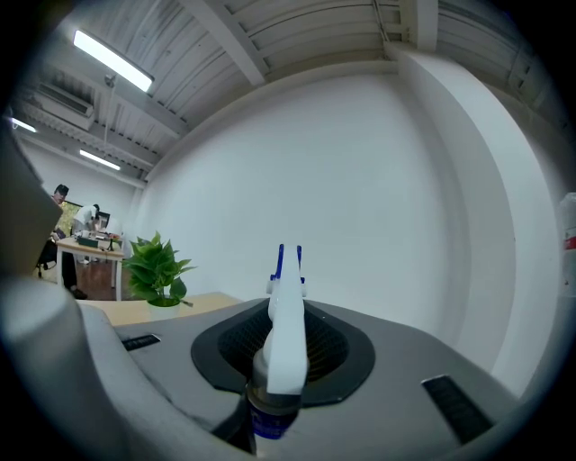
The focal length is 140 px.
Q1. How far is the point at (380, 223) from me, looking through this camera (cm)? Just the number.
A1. 55.0

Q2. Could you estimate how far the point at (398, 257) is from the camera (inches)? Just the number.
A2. 19.2

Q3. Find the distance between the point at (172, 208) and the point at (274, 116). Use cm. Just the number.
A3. 163.5

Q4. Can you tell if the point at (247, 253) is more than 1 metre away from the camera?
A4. no

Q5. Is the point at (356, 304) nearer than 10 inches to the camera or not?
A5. no

